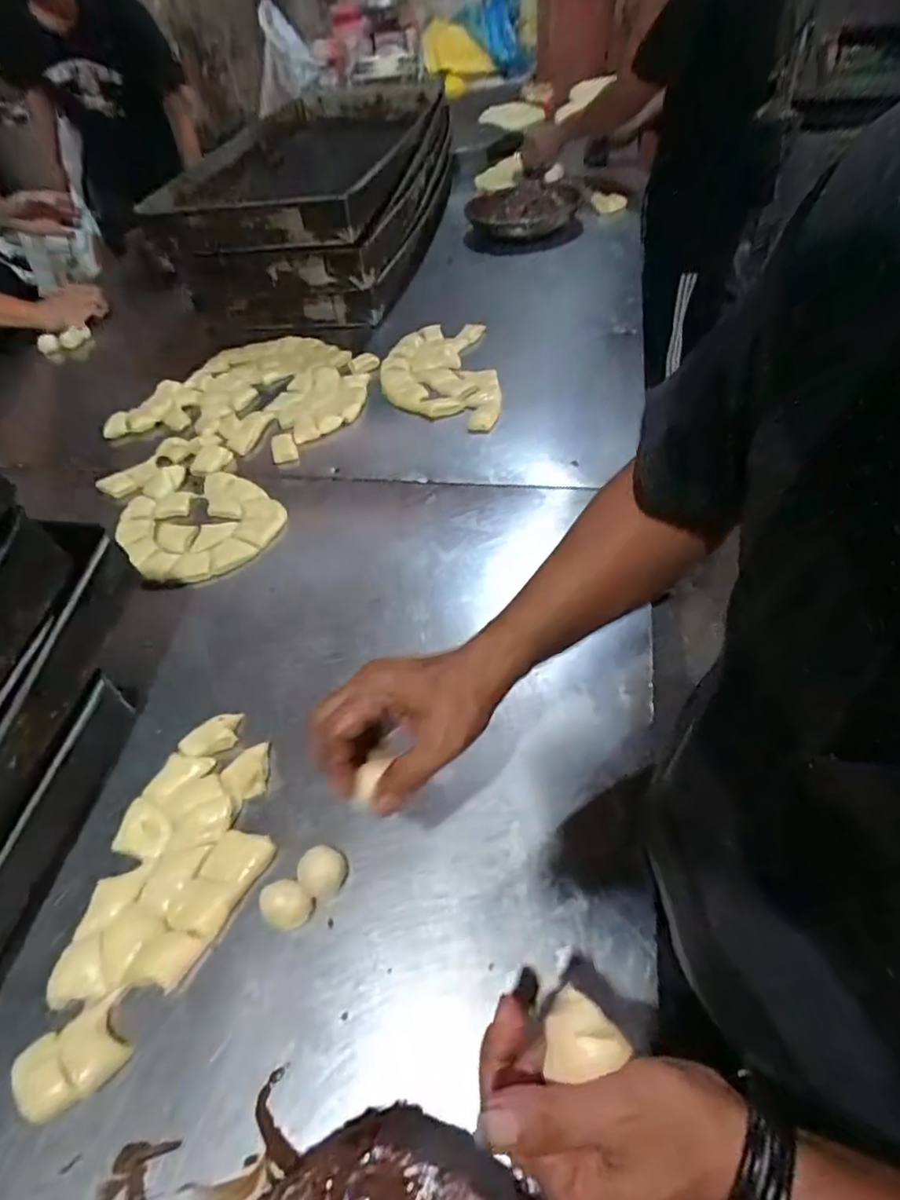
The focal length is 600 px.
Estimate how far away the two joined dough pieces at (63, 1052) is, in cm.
40.5
